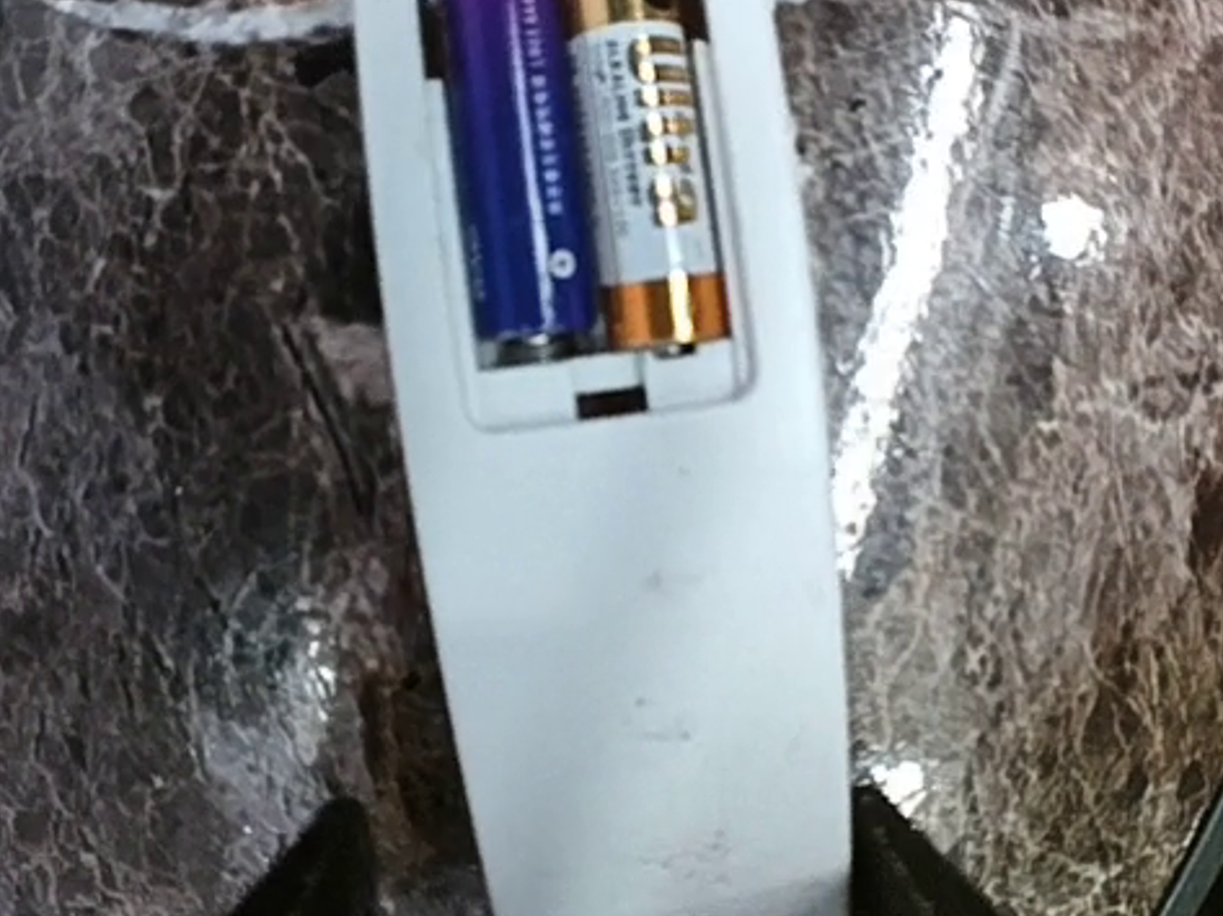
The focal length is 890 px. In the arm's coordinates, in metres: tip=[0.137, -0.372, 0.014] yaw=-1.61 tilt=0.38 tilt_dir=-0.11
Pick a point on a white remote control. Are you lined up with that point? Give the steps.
White remote control: at (608, 523)
Where the gripper would land: (607, 839)
Offset right in the image ≈ 0.000 m
Offset up in the image ≈ 0.042 m
Image right, in the arm's axes = (cos(yaw), sin(yaw)) = (cos(-1.61), sin(-1.61)) = (-0.039, -0.999)
Image up, in the arm's axes = (-sin(yaw), cos(yaw)) = (0.999, -0.039)
Move = offset right × image right + offset up × image up = 0.000 × (-0.039, -0.999) + 0.042 × (0.999, -0.039) = (0.042, -0.002) m
Target = tip + move = (0.137, -0.372) + (0.042, -0.002) = (0.179, -0.374) m
Distance to move = √(0.042² + (-0.002)²) = 0.042 m
Lined up (within 0.02 m)? 0.042 ≥ 0.02, so no
